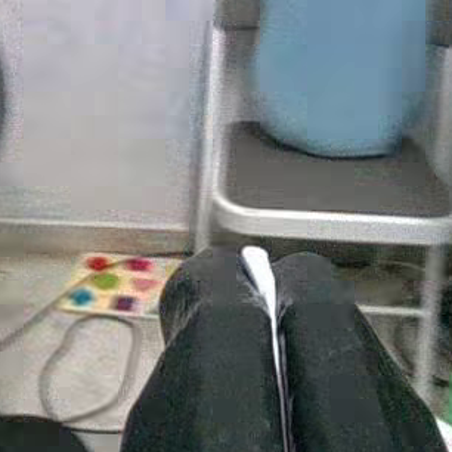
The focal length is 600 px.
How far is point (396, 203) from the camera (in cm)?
83.2
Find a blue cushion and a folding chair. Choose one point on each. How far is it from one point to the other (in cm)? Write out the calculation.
Blue cushion: at (349, 22), depth: about 90.0 cm
Folding chair: at (331, 191), depth: about 85.4 cm
Gap across the image: about 26.2 cm
Depth gap = 90.0 - 85.4 = 4.6 cm
Total distance = sqrt(gap across the image^2 + depth gap^2) = sqrt(26.2^2 + 4.6^2) = 26.6 cm
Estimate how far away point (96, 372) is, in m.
1.063
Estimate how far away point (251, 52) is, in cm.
100.7
